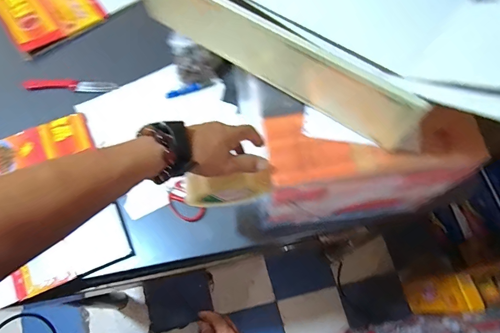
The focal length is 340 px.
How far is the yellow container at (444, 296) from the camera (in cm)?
113.5
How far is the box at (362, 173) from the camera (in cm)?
53.3
